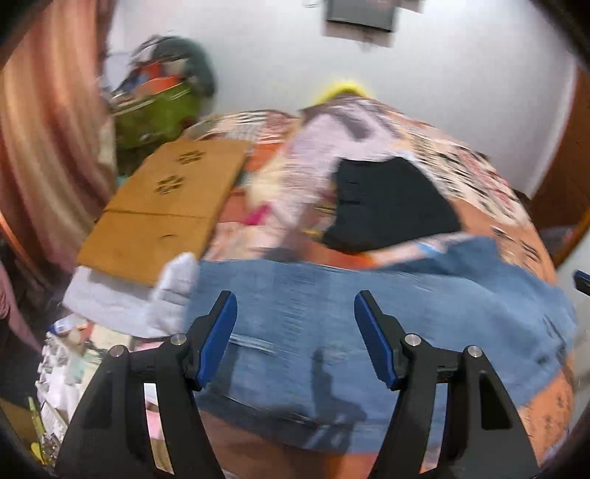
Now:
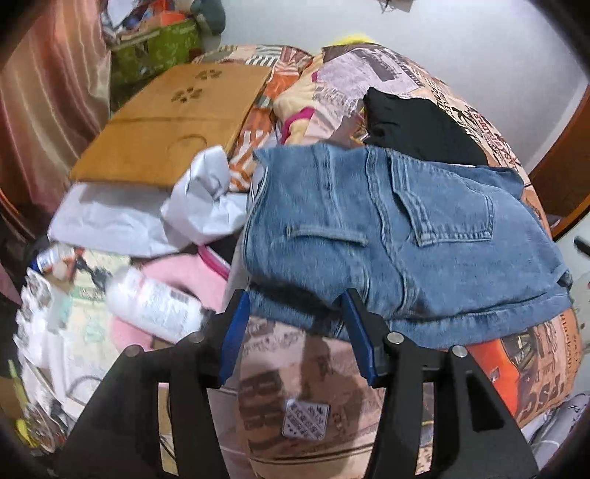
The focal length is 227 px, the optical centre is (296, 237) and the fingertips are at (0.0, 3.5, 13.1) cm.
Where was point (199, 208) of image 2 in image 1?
[173, 311]
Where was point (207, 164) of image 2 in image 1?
[176, 273]
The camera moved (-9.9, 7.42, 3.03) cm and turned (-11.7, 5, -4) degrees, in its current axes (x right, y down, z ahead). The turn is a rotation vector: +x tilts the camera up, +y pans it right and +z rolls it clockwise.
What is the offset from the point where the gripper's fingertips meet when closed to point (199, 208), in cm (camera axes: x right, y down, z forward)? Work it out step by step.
Match in image 1: (173, 311)
Lens distortion: too large to triangulate
Depth ≈ 27.1 cm
Right of the camera ≈ -12.4 cm
Down from the camera ≈ -3.8 cm
Offset = (right, down, depth) - fingertips = (-12.4, -3.8, 27.1) - (0.0, 3.5, 13.1) = (-12.4, -7.3, 14.0) cm
Between the fingers? no
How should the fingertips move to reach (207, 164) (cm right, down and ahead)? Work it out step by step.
Match in image 1: (176, 273)
Lens distortion: too large to triangulate
Depth ≈ 27.6 cm
Right of the camera ≈ -11.9 cm
Down from the camera ≈ -9.8 cm
Offset = (right, down, depth) - fingertips = (-11.9, -9.8, 27.6) - (0.0, 3.5, 13.1) = (-11.9, -13.3, 14.5) cm
Between the fingers? no
